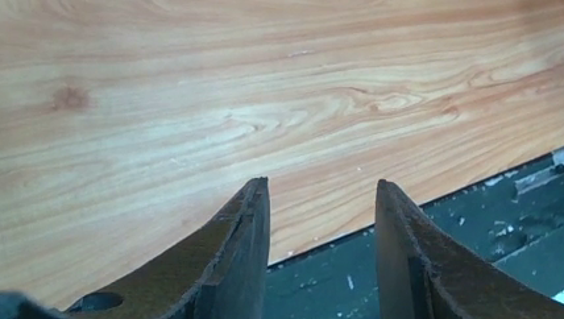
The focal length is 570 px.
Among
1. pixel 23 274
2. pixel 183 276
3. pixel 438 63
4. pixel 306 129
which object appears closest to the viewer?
pixel 183 276

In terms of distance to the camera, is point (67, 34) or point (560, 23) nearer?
point (67, 34)

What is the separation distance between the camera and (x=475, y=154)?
42.2 centimetres

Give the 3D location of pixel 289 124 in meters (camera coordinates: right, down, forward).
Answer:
(0.005, -0.021, 0.340)

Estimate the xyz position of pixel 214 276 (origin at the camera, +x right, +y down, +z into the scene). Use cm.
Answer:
(-1.0, 1.7, 8.6)

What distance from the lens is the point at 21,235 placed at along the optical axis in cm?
27.4

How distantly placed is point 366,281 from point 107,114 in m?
0.194

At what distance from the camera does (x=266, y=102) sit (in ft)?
1.090

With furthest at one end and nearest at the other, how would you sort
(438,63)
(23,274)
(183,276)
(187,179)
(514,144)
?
(514,144)
(438,63)
(187,179)
(23,274)
(183,276)

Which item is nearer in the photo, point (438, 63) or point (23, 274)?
point (23, 274)

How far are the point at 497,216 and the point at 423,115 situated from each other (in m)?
0.109

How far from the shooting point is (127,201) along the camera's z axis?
0.972 feet

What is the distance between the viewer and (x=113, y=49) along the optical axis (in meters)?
0.288

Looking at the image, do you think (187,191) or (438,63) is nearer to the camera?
(187,191)

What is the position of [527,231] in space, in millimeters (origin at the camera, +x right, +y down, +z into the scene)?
(200, 58, 452)

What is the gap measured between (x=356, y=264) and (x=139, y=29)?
19.5 centimetres

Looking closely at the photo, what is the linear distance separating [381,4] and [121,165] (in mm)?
195

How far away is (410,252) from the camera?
0.314 feet

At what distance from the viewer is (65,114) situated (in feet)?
0.916

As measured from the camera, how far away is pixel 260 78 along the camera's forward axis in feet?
1.078

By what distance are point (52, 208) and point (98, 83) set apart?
0.063m

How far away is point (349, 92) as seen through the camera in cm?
36.1
